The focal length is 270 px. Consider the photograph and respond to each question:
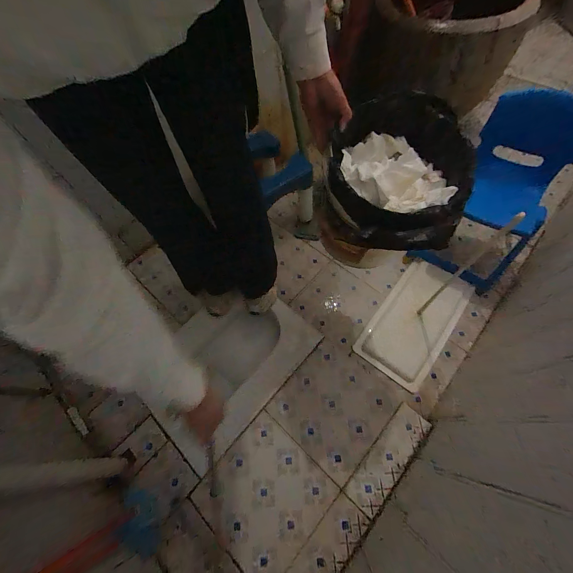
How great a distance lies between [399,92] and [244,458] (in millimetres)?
1459

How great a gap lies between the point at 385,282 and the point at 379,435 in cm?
55.2

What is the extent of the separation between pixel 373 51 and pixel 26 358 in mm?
1666

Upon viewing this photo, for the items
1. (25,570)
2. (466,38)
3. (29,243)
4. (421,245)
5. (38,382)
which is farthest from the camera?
(466,38)

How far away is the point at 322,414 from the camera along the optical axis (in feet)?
2.659

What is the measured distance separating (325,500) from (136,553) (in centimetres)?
46.4

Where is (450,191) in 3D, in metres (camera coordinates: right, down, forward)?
(0.302, -0.175, 0.498)

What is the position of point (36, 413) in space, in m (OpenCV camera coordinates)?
(-0.667, 0.340, 0.720)

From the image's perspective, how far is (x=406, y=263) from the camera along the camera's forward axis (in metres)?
1.094

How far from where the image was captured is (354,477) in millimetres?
731

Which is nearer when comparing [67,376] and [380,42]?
[67,376]

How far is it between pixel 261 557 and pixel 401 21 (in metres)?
1.822

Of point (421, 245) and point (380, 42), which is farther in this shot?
point (380, 42)

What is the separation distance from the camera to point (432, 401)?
0.857m

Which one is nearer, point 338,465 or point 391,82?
point 338,465

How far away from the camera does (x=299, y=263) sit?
113.7 cm

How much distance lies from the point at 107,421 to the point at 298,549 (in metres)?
0.652

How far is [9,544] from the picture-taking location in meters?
0.546

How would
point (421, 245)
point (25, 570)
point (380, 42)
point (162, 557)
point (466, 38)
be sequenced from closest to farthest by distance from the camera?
point (421, 245), point (25, 570), point (162, 557), point (466, 38), point (380, 42)

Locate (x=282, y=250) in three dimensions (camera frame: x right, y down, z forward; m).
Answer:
(-0.019, -0.156, 1.161)

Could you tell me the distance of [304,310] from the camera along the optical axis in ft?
3.392

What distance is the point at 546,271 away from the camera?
86.9cm

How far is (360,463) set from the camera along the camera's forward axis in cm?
74.7
